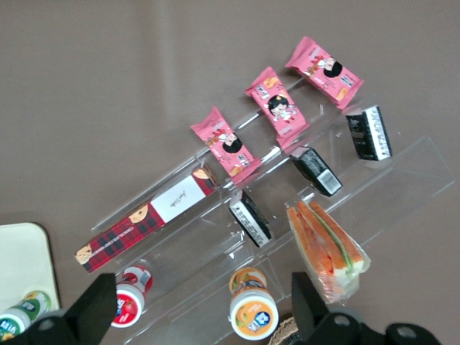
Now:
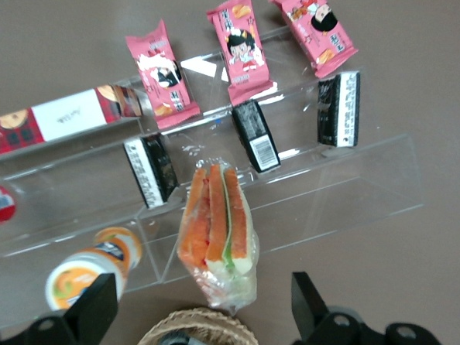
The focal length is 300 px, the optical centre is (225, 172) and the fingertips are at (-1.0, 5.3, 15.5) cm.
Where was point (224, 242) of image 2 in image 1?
[342, 254]
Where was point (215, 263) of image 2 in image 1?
[342, 269]
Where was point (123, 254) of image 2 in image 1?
[262, 284]
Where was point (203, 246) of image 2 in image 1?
[328, 261]
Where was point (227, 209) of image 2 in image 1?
[328, 230]
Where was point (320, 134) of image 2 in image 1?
[361, 154]
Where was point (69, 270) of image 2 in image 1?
[243, 305]
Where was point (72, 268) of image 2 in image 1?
[244, 303]
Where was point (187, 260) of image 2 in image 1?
[321, 274]
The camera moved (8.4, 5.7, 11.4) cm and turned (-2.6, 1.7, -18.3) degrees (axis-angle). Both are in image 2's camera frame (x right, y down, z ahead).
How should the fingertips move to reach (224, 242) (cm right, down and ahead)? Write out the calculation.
Match in image 1: (342, 254)
Lens distortion: small
With the camera's turn undone = (342, 254) rotated by (2.6, -1.7, 18.3) degrees = (302, 269)
Shift in x = 302 - 224 = 78 px
Pixels from centre = 302 - 225 = 77 px
Depth = (focal length * move right - pixels from centre * move ahead) / shift = (300 * 8.4 - 77 * 11.4) / 78 = (2520 - 877.8) / 78 = 1642.2 / 78 = 21.1 cm
Right of the camera = (x - centre x) * depth / focal length = (224 - 225) * 21.1 / 300 = -0.1 cm
Down from the camera = (y - centre y) * depth / focal length = (242 - 172) * 21.1 / 300 = 4.9 cm
From the fingertips = (right, down, depth) - fingertips = (-0.1, 4.9, 21.1) - (-1.0, 5.3, 15.5) = (0.9, -0.4, 5.6) cm
Would closing now pinch that exact spot? no
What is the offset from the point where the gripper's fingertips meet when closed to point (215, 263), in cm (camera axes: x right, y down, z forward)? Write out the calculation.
Match in image 1: (342, 269)
Lens distortion: small
With the camera's turn undone = (342, 269) rotated by (2.6, -1.7, 18.3) degrees = (297, 283)
Shift in x = 297 - 215 = 82 px
Pixels from centre = 297 - 225 = 72 px
Depth = (focal length * move right - pixels from centre * move ahead) / shift = (300 * 8.4 - 72 * 11.4) / 82 = (2520 - 820.8) / 82 = 1699.2 / 82 = 20.7 cm
Right of the camera = (x - centre x) * depth / focal length = (215 - 225) * 20.7 / 300 = -0.7 cm
Down from the camera = (y - centre y) * depth / focal length = (263 - 172) * 20.7 / 300 = 6.3 cm
From the fingertips = (right, down, depth) - fingertips = (-0.7, 6.3, 20.7) - (-1.0, 5.3, 15.5) = (0.3, 1.0, 5.2) cm
Would closing now pinch that exact spot? no
